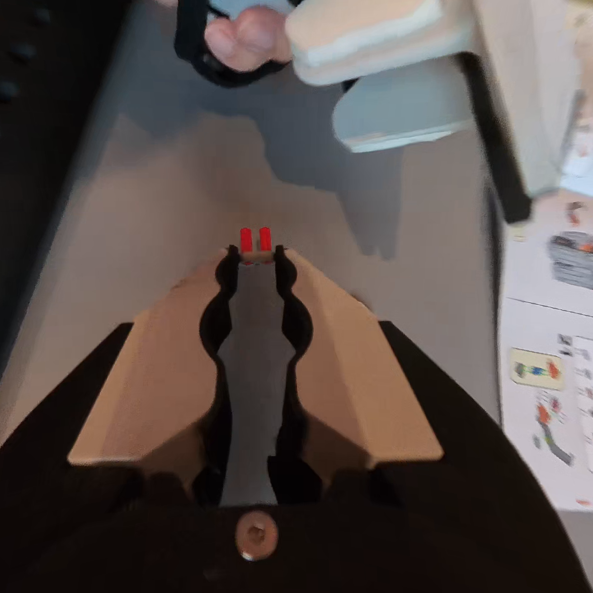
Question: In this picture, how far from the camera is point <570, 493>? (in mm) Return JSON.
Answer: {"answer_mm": 202}

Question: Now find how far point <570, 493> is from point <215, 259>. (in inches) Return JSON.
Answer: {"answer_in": 8.4}

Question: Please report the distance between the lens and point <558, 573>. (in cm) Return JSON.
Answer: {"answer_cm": 5.5}

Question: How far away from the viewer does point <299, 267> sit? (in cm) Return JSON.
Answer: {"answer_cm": 11.9}

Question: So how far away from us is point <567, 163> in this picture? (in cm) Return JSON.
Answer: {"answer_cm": 24.5}

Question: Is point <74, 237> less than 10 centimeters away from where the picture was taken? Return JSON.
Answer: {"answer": false}

